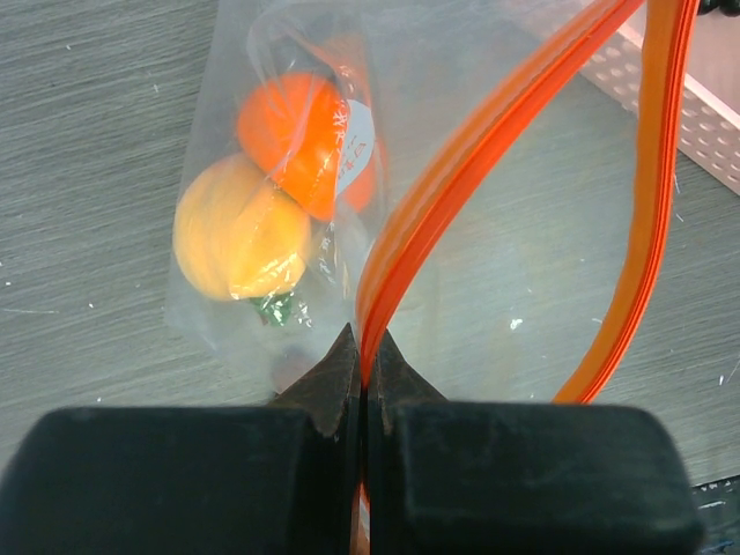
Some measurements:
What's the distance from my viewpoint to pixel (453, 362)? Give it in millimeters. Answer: 347 mm
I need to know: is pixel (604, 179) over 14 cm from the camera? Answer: Yes
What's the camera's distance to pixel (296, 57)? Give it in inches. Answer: 11.3 in
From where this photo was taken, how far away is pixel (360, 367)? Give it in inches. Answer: 4.1 in
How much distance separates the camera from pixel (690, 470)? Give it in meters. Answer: 0.386 m
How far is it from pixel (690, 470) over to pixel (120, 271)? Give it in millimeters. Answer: 486 mm
